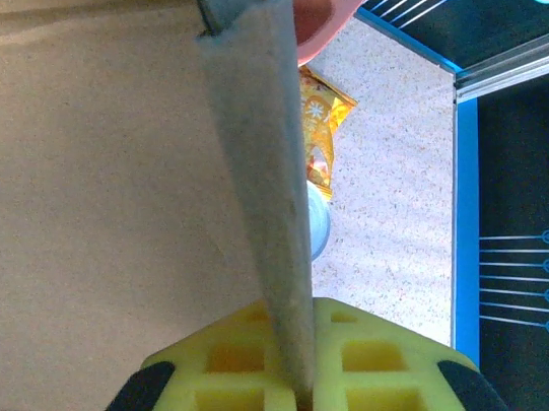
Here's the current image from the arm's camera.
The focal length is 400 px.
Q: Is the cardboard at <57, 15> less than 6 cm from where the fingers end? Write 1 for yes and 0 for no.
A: 0
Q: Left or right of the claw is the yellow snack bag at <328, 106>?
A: right
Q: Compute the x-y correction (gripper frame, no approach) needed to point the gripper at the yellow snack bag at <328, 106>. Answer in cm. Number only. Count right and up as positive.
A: [2.6, -4.4]
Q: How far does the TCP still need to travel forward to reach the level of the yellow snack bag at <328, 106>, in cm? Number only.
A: 31.3
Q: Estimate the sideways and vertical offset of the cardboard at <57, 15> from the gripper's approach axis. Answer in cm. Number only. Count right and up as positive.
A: [-9.1, 6.0]
